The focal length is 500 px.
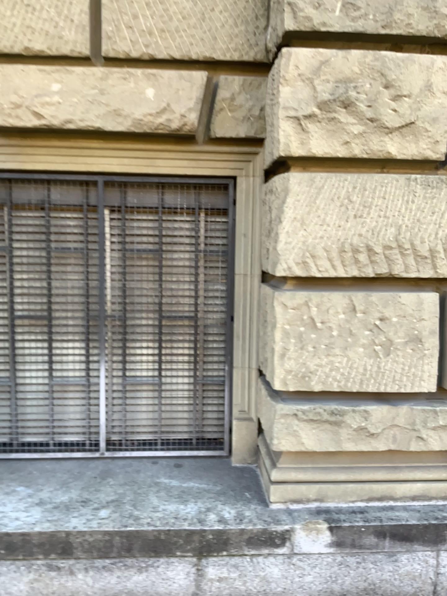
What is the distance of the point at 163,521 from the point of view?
2.15 m

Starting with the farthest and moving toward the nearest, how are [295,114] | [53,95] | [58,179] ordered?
[58,179]
[53,95]
[295,114]

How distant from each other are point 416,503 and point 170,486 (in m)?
1.16

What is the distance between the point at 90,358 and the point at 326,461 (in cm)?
136

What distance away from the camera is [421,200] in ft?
7.06

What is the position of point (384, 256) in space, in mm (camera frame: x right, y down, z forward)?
(701, -153, 2162)

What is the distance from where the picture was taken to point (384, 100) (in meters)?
2.11

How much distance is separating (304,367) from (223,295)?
0.73m

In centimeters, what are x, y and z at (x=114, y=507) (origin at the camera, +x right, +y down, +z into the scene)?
(-49, 97, 224)

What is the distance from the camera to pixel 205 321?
2.77 meters

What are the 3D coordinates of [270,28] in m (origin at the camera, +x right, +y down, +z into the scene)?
(0.23, -1.27, 2.41)

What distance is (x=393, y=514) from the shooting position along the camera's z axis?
222cm

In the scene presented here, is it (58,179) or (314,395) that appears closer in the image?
(314,395)

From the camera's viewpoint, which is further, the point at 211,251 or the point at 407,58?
the point at 211,251

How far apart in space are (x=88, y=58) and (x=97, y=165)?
0.50 m

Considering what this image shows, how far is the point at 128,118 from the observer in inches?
93.1

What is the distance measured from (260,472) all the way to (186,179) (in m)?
1.56

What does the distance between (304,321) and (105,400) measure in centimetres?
130

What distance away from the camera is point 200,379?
9.22 feet

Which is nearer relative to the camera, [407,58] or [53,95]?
[407,58]

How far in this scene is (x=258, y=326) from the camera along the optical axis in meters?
2.61

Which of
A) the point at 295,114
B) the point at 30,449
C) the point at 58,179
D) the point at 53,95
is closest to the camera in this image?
the point at 295,114

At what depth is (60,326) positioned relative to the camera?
108 inches
